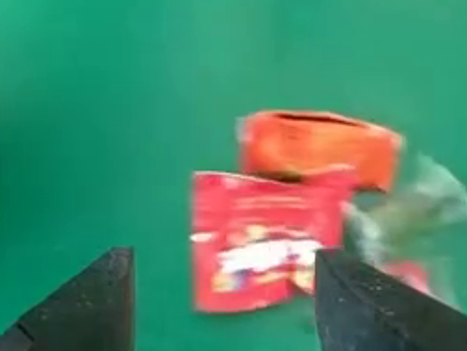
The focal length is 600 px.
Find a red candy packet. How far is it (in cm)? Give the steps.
Position in the image: (267, 221)
Edge pixels: (193, 243), (339, 237)
Apparent size = sqrt((339 - 193)^2 + (243 - 237)^2) = 146 px
Physical size: about 7.1 cm
Depth = focal length * physical size / apparent size = 600 * 7.1 / 146 = 29.2 cm
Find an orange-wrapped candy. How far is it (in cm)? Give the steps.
Position in the image: (297, 143)
Edge pixels: (240, 137), (398, 157)
Apparent size = sqrt((398 - 240)^2 + (157 - 137)^2) = 159 px
Physical size: about 7.9 cm
Depth = focal length * physical size / apparent size = 600 * 7.9 / 159 = 29.8 cm
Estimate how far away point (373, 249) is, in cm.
29.5
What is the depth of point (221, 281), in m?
0.29
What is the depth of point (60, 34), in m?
0.35
